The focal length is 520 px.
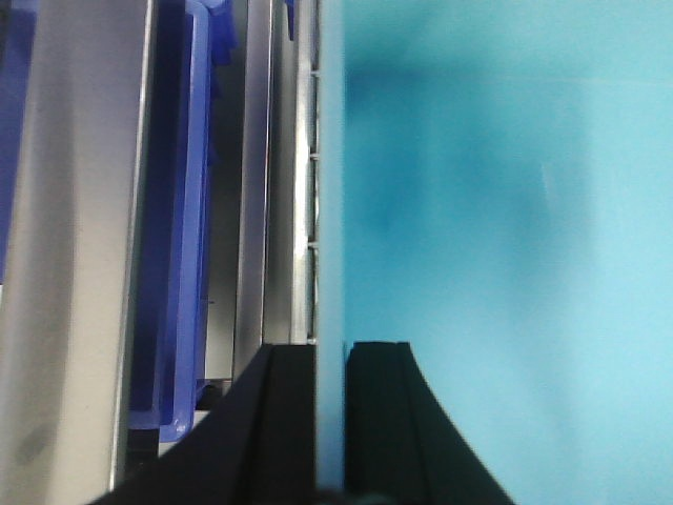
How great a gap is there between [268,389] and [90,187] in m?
0.128

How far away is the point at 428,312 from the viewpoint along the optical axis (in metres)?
0.204

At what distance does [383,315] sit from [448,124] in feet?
0.267

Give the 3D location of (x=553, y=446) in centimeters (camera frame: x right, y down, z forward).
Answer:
(8.9, 8.4, 20.3)

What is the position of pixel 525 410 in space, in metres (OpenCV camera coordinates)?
(0.078, 0.070, 0.203)

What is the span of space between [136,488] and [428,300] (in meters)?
0.152

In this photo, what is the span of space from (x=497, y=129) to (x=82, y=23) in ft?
0.533

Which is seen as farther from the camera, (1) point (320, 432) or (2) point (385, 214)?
(2) point (385, 214)

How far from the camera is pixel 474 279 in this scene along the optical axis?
0.199 meters

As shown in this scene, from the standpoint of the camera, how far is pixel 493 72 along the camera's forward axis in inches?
8.38

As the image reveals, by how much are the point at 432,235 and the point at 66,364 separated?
0.140 m

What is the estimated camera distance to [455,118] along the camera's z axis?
211 millimetres

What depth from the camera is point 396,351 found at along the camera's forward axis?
0.105 m

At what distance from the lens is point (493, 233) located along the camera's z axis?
200 millimetres

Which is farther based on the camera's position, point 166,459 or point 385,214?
point 385,214

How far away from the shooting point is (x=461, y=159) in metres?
0.206

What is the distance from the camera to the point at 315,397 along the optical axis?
3.49 inches

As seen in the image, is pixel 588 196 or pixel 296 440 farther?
pixel 588 196

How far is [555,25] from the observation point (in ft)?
0.681

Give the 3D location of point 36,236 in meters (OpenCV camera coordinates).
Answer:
(-0.101, 0.003, 0.184)
